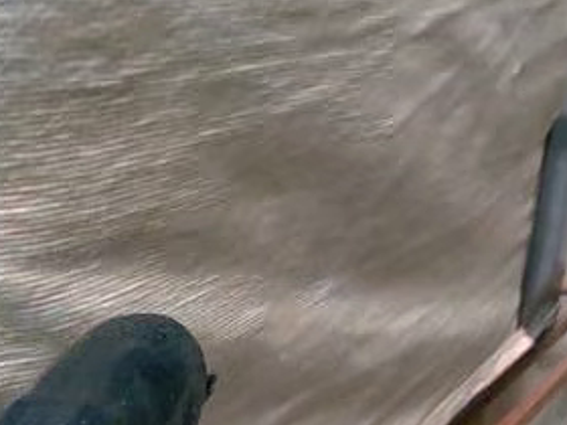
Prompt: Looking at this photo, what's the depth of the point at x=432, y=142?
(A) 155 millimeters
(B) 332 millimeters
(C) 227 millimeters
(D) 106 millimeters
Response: (B) 332 millimeters

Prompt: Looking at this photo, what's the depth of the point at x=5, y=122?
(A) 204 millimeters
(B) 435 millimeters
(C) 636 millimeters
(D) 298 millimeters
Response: (A) 204 millimeters

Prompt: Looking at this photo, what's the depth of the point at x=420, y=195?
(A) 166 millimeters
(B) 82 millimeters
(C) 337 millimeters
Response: (C) 337 millimeters

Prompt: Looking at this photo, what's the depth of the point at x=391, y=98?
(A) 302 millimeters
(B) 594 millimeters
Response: (A) 302 millimeters

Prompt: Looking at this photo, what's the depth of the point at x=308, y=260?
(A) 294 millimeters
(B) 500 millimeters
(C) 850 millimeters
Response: (A) 294 millimeters

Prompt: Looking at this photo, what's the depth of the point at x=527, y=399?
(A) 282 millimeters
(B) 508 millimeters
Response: (B) 508 millimeters

